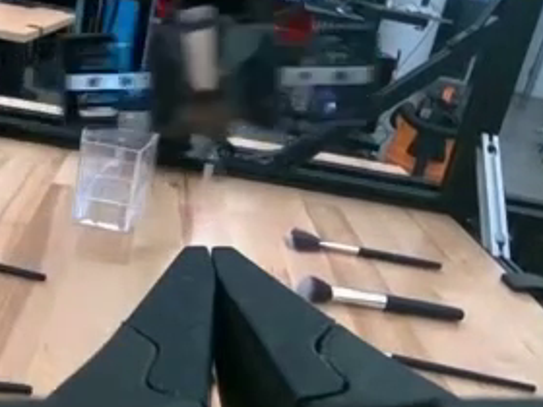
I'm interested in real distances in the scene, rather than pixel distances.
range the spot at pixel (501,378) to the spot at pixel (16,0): 2443 mm
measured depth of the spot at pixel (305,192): 777 mm
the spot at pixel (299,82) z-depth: 362 mm
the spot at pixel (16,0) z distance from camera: 2394 mm
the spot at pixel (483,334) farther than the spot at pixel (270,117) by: 198 mm
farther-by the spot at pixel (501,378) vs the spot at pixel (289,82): 133 mm
